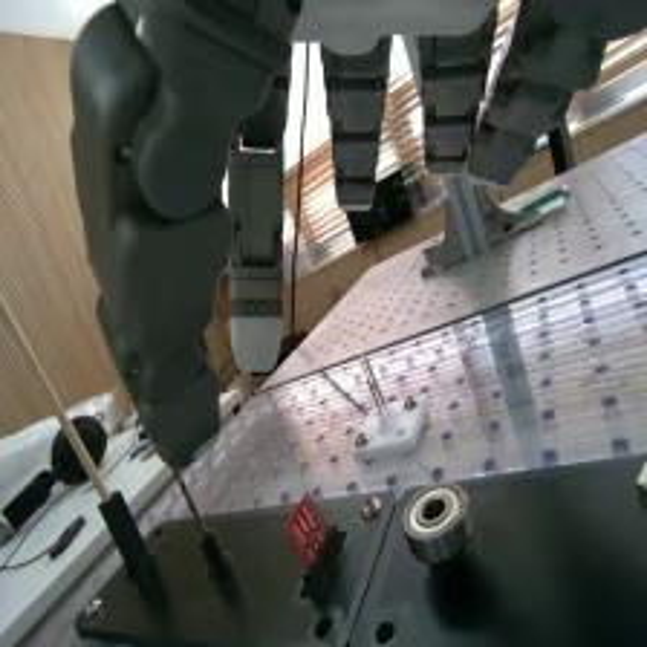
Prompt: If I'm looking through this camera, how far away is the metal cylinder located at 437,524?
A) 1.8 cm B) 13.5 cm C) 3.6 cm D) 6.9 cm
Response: B)

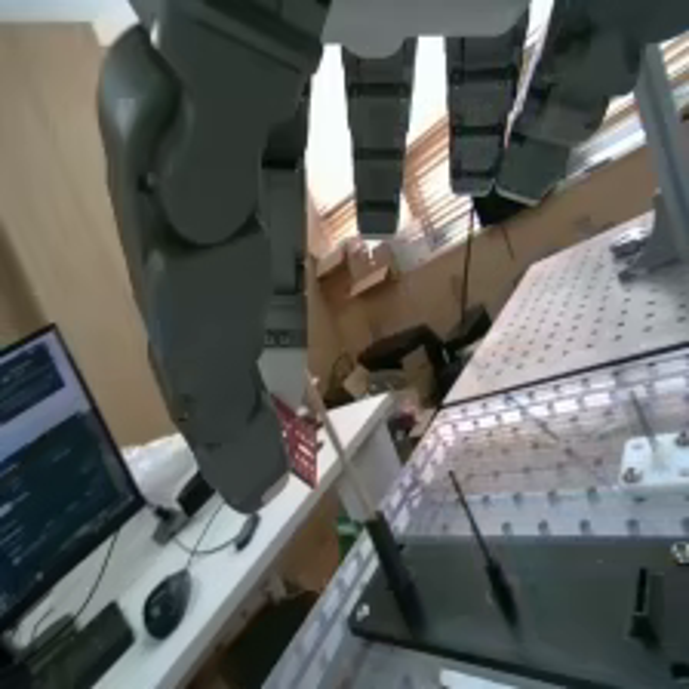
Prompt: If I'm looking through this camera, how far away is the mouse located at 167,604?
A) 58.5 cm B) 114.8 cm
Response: A)

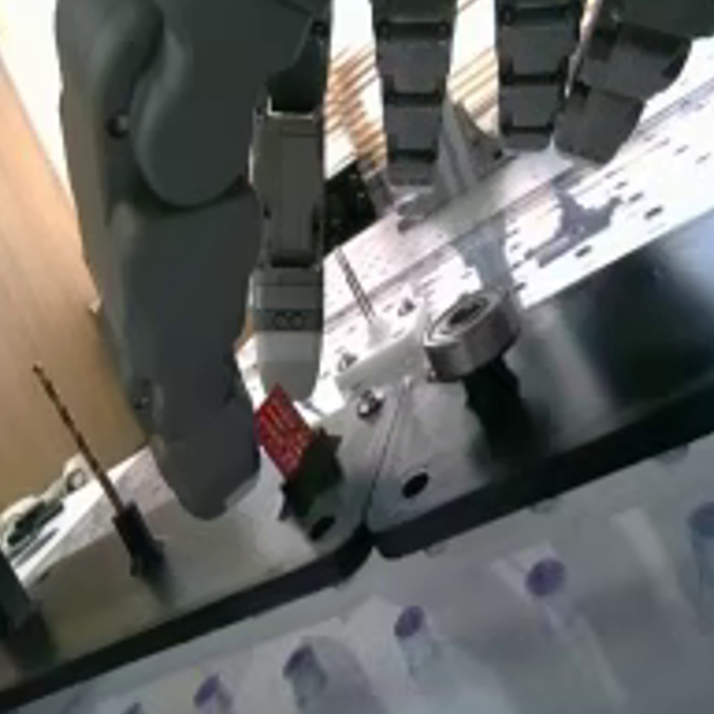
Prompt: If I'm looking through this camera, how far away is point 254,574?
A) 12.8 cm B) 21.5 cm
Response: A)

